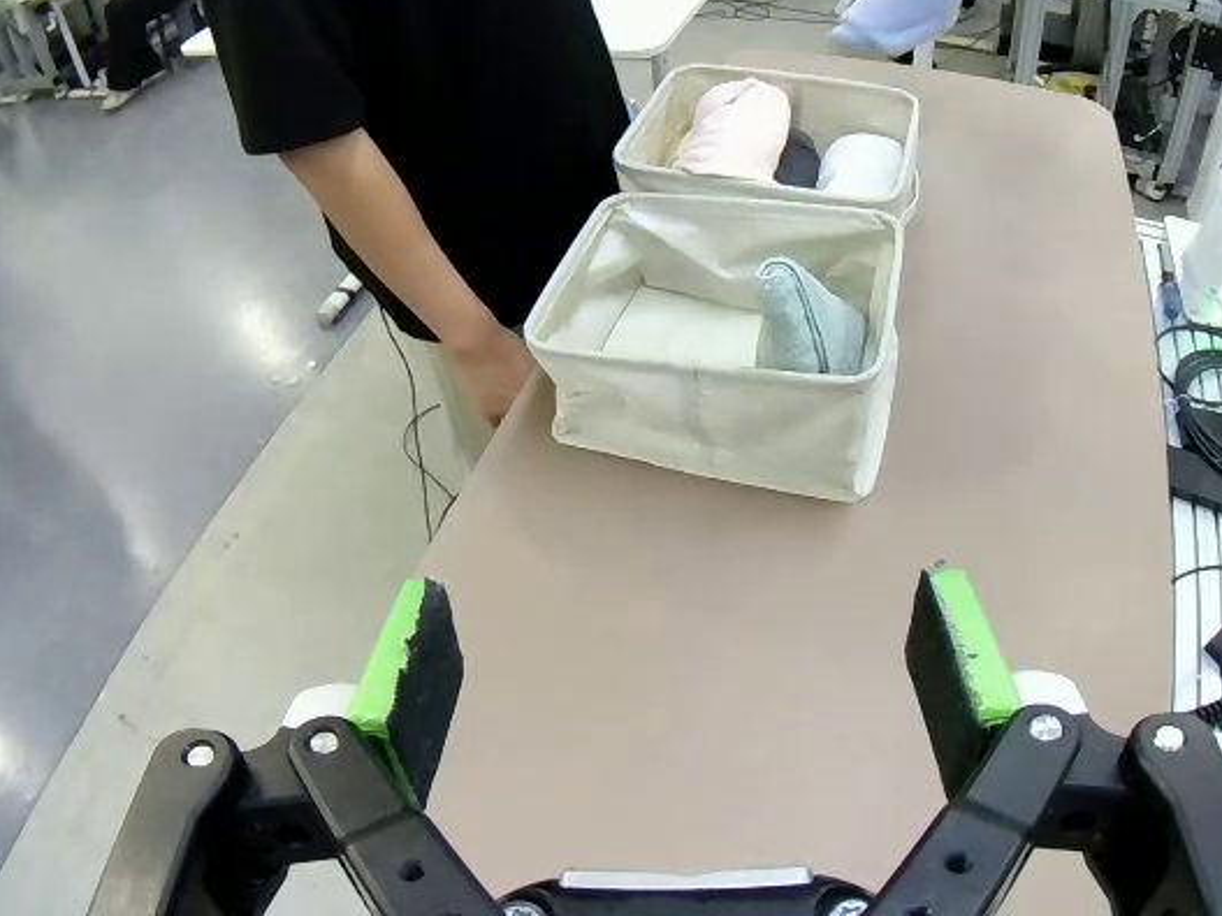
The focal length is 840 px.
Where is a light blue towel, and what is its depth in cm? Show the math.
Position in the image: (812, 335)
Edges: (810, 371), (813, 274)
Apparent span = sqrt((813 - 810)**2 + (371 - 274)**2) = 97 px
Real span ~ 7.0 cm
Depth = focal length * real span / apparent span = 840 * 7.0 / 97 = 60.6 cm
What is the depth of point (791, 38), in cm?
334.4
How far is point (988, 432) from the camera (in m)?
0.702
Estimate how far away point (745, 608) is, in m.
0.606
